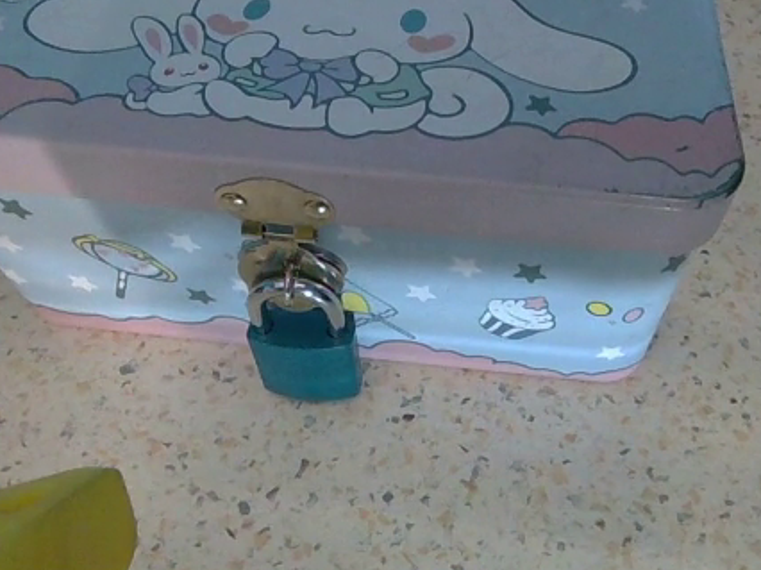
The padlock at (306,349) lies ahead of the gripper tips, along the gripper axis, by 6 cm.
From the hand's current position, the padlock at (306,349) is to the left.
